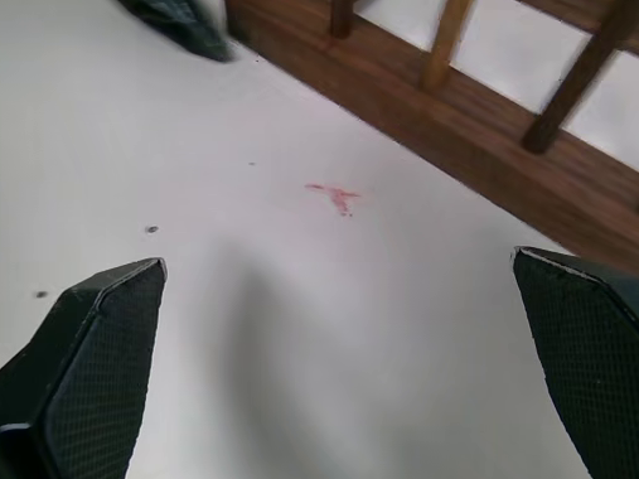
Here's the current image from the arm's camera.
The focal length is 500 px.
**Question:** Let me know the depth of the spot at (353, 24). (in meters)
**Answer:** About 0.181 m from the camera.

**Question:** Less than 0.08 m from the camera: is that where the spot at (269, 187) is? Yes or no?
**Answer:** No

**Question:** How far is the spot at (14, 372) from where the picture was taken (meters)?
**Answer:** 0.059 m.

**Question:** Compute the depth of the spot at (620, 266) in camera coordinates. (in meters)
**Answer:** Close to 0.152 m.

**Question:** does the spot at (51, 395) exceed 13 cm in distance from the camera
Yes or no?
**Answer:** No

